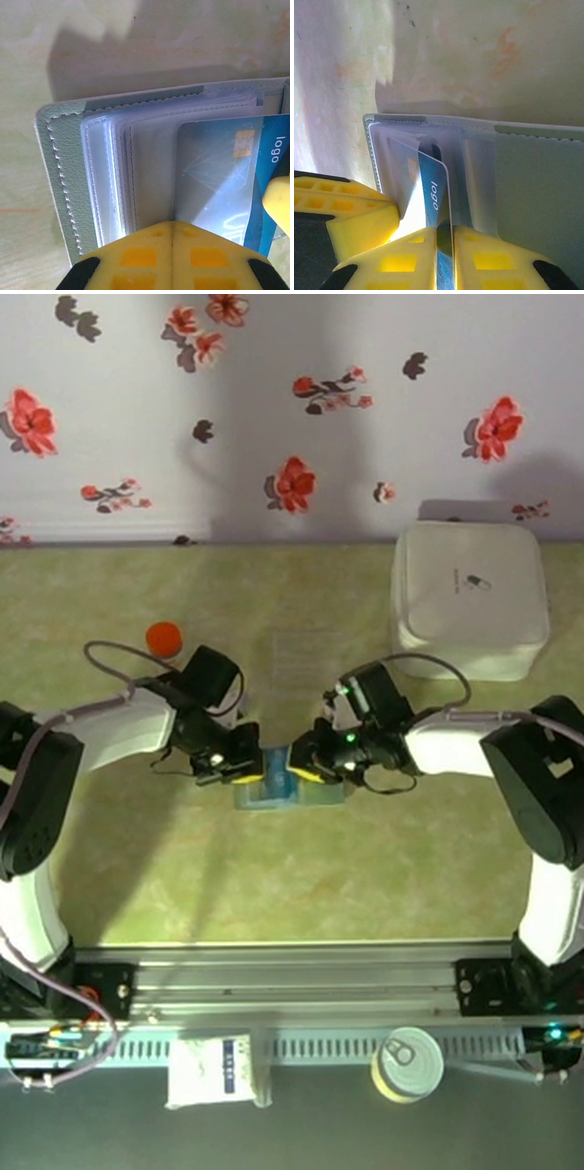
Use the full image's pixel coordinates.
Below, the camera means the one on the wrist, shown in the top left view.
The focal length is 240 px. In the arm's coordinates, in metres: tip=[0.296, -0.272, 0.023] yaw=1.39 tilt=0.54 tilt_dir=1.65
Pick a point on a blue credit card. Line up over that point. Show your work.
Blue credit card: at (278, 151)
Where the gripper would land: (172, 219)
Gap right in the picture ≈ 0.044 m
Gap up in the picture ≈ 0.025 m
Picture right, in the arm's axes = (cos(yaw), sin(yaw)) = (cos(1.39), sin(1.39)) = (0.180, 0.984)
Picture up, in the arm's axes = (-sin(yaw), cos(yaw)) = (-0.984, 0.180)
Move = gap right · picture right + gap up · picture up = 0.044 · (0.180, 0.984) + 0.025 · (-0.984, 0.180) = (-0.017, 0.048) m
New position = tip + move = (0.296, -0.272) + (-0.017, 0.048) = (0.279, -0.224) m
Distance to move = √((-0.017)² + 0.048²) = 0.051 m
Lined up already (within 0.02 m)? 0.051 ≥ 0.02, so no
